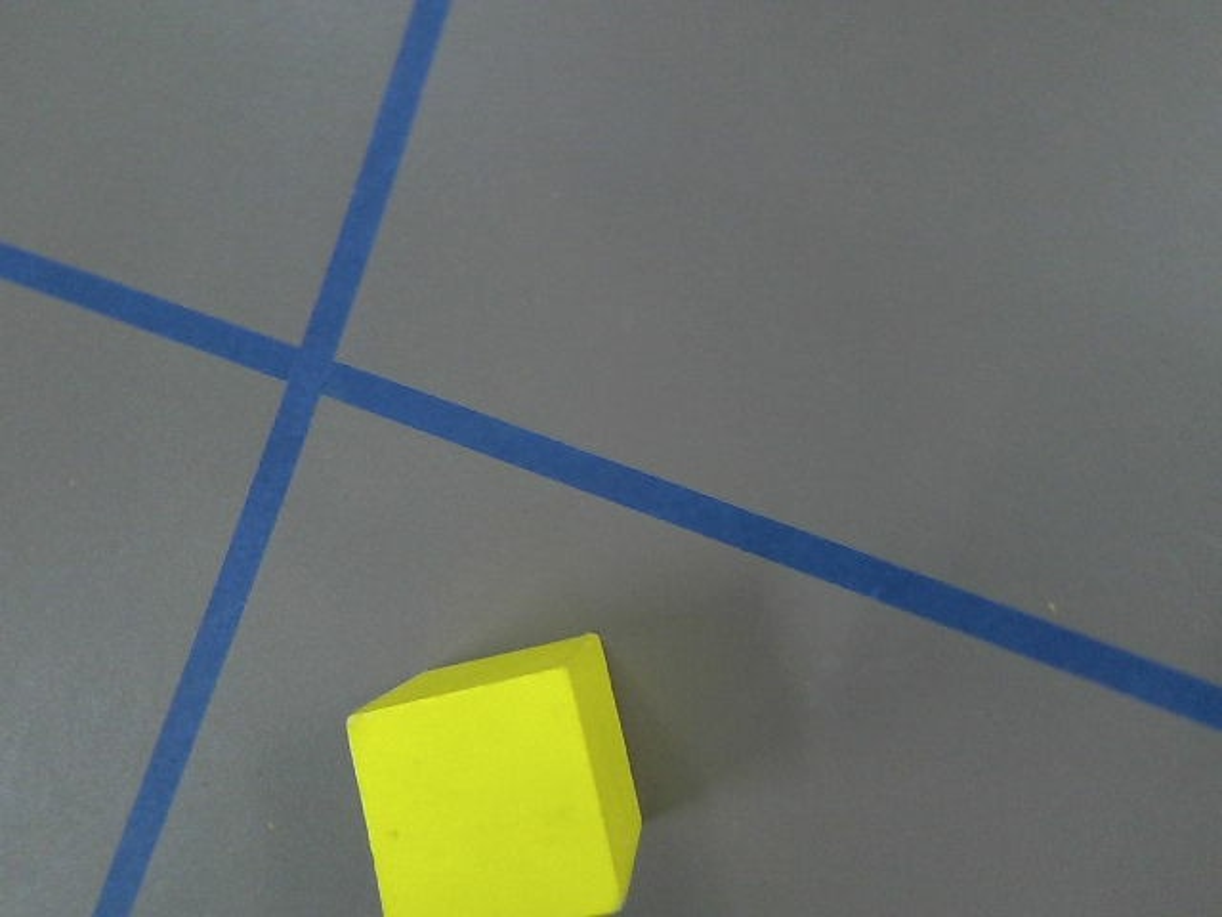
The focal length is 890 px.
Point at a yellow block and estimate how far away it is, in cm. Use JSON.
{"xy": [493, 778], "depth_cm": 18.2}
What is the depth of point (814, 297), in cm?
22.7
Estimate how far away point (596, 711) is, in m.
0.200
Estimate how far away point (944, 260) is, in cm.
22.4
